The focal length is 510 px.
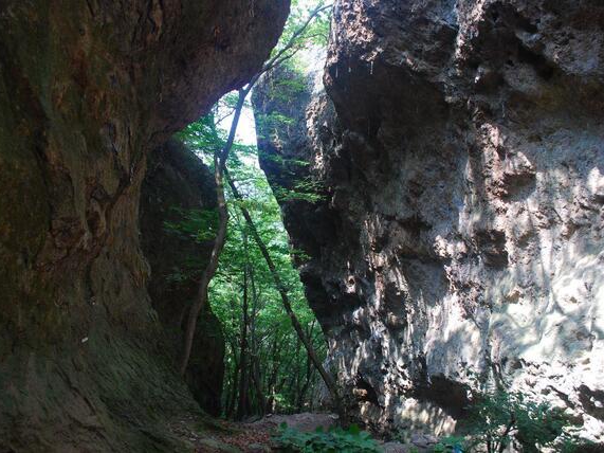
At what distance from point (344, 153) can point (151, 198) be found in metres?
5.00

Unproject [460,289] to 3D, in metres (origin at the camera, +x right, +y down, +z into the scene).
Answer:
(2.89, 1.15, 9.38)

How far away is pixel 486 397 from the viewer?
531cm

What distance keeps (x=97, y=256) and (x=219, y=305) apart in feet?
47.5

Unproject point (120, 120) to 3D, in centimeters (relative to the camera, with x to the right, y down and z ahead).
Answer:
(-195, -114, 551)

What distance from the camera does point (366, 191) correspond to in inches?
506

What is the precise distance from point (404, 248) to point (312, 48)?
316 inches

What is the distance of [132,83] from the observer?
19.2 feet

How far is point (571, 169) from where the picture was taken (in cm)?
712

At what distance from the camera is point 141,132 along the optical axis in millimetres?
6618

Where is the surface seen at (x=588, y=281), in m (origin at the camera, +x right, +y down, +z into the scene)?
(3.46, 0.66, 6.23)

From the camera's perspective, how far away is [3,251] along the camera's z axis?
3667 millimetres

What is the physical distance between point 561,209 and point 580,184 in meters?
0.42

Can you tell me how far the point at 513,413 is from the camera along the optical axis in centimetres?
492

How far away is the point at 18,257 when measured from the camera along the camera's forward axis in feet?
12.5

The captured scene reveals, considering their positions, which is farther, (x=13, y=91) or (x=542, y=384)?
(x=542, y=384)

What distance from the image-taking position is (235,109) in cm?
1173

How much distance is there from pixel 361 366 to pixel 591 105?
9274mm

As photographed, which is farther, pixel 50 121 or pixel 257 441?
pixel 257 441

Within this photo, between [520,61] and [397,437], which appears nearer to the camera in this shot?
[520,61]

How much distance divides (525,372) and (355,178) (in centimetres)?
743

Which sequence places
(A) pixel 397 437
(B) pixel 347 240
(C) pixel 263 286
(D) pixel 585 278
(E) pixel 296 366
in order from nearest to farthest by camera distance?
(D) pixel 585 278
(A) pixel 397 437
(B) pixel 347 240
(C) pixel 263 286
(E) pixel 296 366

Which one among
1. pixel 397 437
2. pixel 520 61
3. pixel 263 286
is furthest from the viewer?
pixel 263 286
